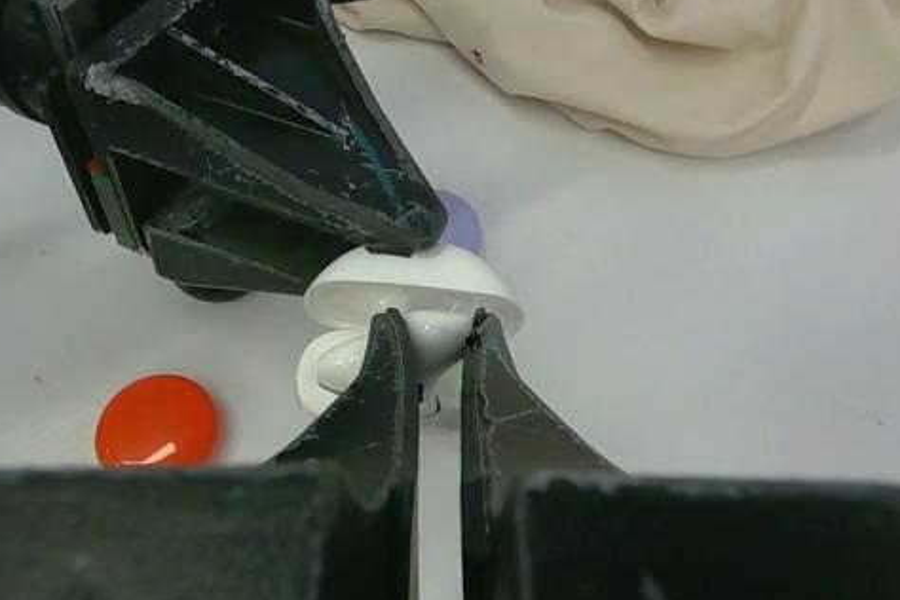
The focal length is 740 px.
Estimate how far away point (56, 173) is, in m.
0.387
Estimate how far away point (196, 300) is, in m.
0.353
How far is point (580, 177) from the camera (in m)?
0.421
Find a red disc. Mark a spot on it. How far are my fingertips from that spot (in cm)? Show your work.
Where the fingertips would meet: at (446, 329), depth ~ 14.9 cm
Red disc: at (162, 422), depth ~ 30.0 cm
Ahead = object depth - fingertip depth = 30.0 - 14.9 = 15.1 cm
Right of the fingertips ~ -11.7 cm
Down from the fingertips ~ 5.5 cm
Straight-line distance = sqrt(ahead**2 + right**2 + down**2) = sqrt(15.1**2 + (-11.7)**2 + 5.5**2) = 19.9 cm
